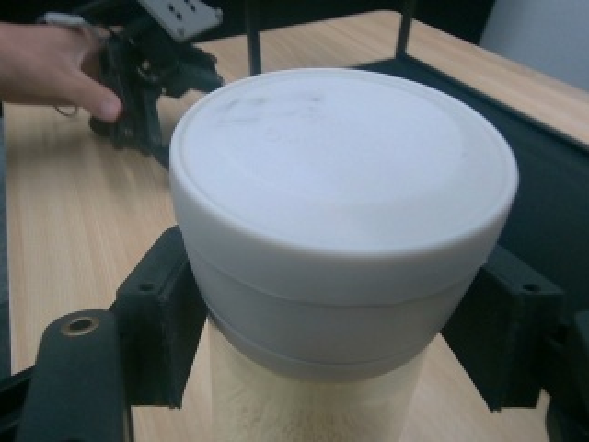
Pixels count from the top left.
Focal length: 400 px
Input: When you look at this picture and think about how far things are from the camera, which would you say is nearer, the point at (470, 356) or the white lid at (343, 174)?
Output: white lid at (343, 174)
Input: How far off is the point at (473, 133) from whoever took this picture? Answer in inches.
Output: 2.8
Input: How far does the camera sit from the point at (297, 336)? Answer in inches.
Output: 2.5
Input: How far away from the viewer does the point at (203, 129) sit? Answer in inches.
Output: 2.8
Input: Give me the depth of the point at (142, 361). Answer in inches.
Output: 2.9
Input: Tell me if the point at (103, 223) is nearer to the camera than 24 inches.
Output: yes
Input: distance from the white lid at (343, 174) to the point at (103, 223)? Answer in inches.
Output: 11.1
